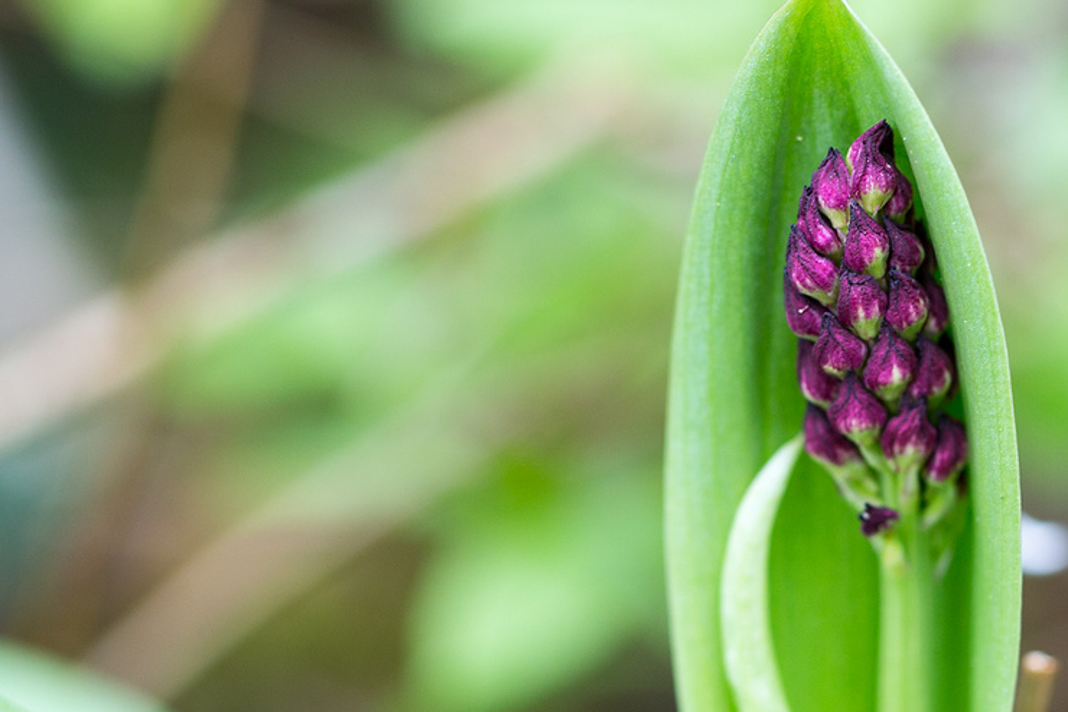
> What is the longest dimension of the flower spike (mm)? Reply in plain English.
Tip to tip, the flower spike measures about 41 mm.
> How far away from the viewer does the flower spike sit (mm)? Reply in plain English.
The distance between the lens and the flower spike is 219 mm.
